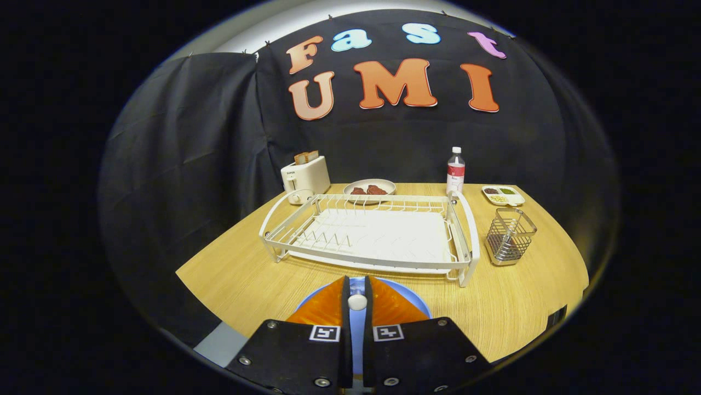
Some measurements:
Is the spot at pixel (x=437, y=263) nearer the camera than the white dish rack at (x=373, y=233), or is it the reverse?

The spot at pixel (x=437, y=263).

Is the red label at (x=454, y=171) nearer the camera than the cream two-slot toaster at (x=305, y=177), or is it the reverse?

The red label.

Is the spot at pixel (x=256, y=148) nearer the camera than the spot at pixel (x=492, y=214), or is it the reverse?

The spot at pixel (x=492, y=214).

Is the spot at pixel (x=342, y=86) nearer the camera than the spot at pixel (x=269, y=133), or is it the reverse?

The spot at pixel (x=342, y=86).

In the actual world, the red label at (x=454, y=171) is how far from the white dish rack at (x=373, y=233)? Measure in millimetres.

342mm.

